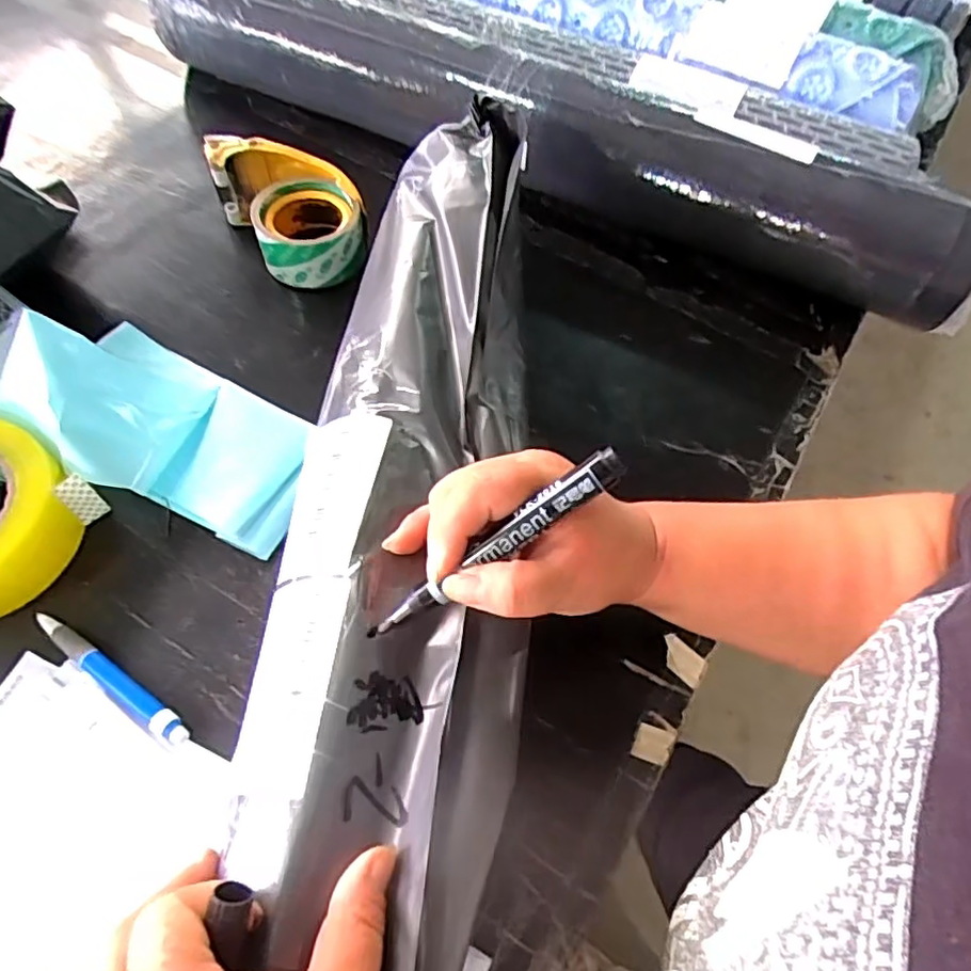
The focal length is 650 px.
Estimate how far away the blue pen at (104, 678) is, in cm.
37.8
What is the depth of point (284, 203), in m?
0.528
